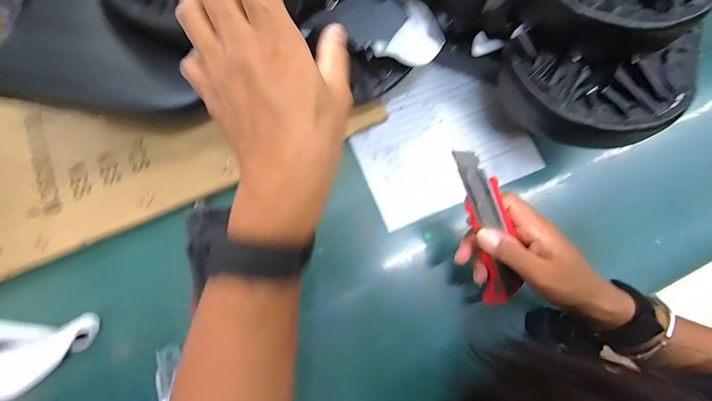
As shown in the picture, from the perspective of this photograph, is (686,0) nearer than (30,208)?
Yes

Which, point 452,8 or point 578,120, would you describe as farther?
point 452,8

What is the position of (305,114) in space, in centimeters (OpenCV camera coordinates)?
(-2.5, -4.4, 16.4)

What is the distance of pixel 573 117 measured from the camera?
289mm

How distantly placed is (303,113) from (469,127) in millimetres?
290

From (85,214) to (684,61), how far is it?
2.062 ft

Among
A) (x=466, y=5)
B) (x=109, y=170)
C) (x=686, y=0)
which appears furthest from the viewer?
(x=109, y=170)

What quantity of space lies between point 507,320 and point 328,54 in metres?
0.328

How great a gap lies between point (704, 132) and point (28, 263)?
811mm

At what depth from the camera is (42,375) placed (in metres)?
0.336

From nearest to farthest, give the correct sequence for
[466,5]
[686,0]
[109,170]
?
[686,0] → [466,5] → [109,170]

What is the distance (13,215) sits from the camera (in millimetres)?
354

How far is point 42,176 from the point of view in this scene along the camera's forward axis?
1.204 feet

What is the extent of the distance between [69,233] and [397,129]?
393mm

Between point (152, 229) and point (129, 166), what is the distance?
9.5cm

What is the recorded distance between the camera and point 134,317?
0.390 m

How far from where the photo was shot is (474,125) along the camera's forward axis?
15.55 inches

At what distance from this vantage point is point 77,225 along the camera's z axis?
35.7 centimetres

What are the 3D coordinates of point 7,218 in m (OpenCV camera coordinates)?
(-0.379, 0.019, 0.352)

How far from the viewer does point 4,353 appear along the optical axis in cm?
34.4

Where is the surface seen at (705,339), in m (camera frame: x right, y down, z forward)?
(0.298, 0.118, 0.269)

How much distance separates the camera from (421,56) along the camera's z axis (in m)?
0.324

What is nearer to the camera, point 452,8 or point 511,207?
point 511,207
